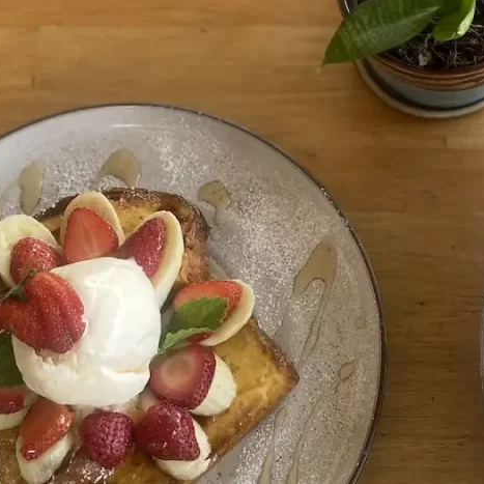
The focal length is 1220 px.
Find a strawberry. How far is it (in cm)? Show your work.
Location: (50, 314)
Edge pixels: (50, 273), (50, 349)
Size in the image = 349 - 273 = 76 px
Real size: about 3.9 cm
Distance from the camera = focal length * real size / size in the image = 1220 * 3.9 / 76 = 62.6 cm
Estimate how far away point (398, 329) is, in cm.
69.5
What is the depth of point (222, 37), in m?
0.74
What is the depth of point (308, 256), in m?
0.69
